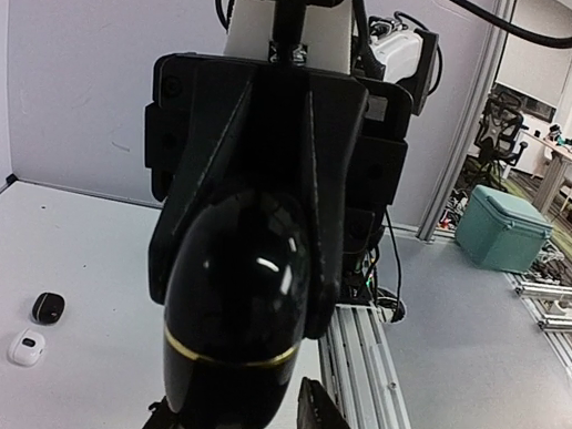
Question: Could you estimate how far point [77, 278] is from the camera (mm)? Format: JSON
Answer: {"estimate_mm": 550}

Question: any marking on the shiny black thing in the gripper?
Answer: Yes, a thin gold-coloured band runs around it near the lower end.

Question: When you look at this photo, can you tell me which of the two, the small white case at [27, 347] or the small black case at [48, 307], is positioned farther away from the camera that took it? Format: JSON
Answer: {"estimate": "small black case"}

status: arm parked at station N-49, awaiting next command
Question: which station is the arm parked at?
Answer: N-49

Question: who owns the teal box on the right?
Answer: Can't tell from a photo.

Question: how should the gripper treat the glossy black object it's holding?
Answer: Keep a firm but gentle grip, since the smooth surface could slip or scratch.

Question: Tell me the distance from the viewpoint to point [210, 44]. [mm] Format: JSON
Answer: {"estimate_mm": 672}

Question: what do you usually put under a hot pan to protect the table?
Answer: A trivet

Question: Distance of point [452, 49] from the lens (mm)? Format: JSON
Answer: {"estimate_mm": 709}

